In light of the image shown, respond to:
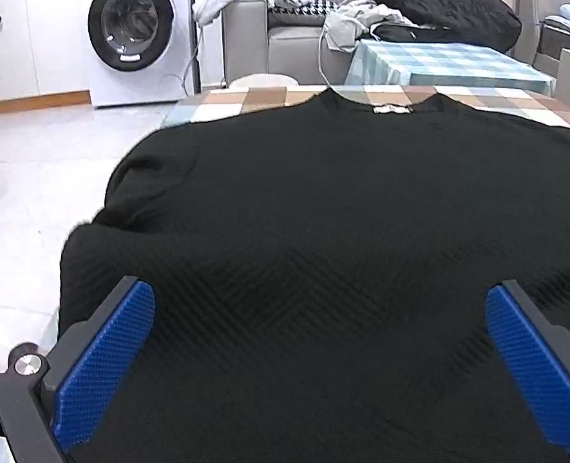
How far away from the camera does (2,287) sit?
1063mm

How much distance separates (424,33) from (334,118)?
1.474 meters

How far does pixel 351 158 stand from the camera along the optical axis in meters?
0.500

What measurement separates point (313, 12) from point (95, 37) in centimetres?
131.6

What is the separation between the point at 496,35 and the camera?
1721 mm

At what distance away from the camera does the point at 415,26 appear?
1723mm

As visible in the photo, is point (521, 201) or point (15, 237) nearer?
point (521, 201)

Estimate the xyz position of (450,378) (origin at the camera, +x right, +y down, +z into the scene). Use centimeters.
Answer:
(11.1, 10.6, 24.8)

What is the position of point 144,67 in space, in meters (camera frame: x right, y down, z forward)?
(-0.835, -0.918, 2.075)

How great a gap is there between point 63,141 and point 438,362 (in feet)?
7.349

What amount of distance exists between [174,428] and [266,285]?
0.142 metres

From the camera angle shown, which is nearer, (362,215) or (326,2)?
(362,215)

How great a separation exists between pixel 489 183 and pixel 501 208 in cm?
5.5

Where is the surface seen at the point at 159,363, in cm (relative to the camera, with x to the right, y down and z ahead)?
(-9.0, 9.6, 26.5)

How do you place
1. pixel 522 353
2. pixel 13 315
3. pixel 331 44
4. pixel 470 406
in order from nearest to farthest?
1. pixel 522 353
2. pixel 470 406
3. pixel 13 315
4. pixel 331 44

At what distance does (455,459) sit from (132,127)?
7.244ft

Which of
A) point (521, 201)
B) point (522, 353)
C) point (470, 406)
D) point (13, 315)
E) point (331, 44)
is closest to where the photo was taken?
point (522, 353)

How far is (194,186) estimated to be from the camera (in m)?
0.456

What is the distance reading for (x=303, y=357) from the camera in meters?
0.272

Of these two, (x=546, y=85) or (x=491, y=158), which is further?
(x=546, y=85)

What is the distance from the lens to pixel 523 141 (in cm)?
51.9

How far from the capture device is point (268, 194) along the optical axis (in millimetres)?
441

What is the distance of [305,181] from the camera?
46.0 cm
